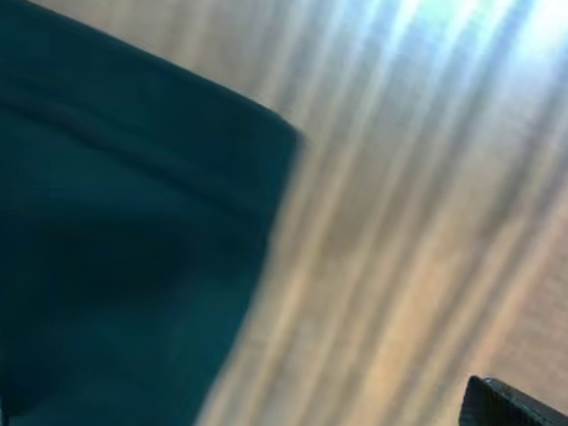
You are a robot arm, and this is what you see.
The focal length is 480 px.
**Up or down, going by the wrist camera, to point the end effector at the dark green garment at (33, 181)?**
Up, in the camera frame.

